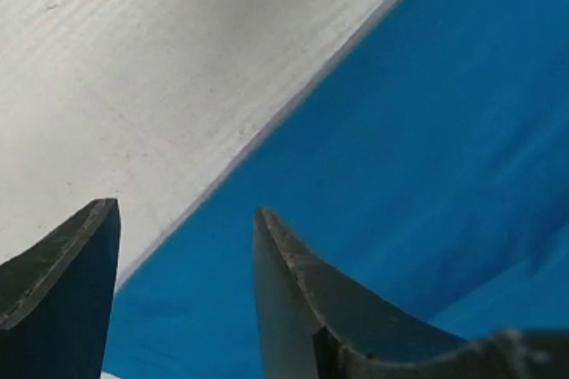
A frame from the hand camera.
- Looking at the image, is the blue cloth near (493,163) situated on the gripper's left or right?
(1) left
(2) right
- (2)
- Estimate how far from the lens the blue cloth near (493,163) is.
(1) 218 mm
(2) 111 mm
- (1)
